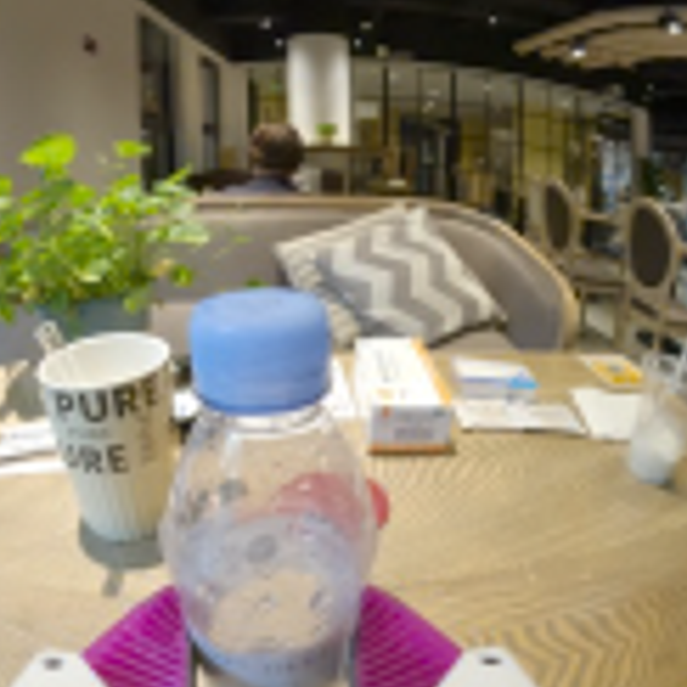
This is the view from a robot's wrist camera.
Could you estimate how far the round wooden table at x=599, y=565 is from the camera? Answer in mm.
304 millimeters

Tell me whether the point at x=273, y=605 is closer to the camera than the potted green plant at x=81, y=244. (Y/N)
Y

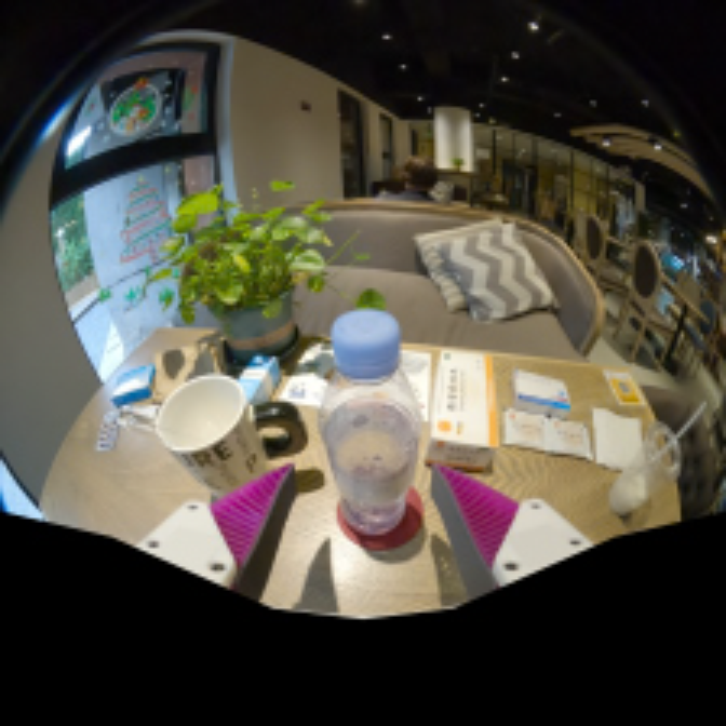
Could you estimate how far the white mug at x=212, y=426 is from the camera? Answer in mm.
255 millimeters

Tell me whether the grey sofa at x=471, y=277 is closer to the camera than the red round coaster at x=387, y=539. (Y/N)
N

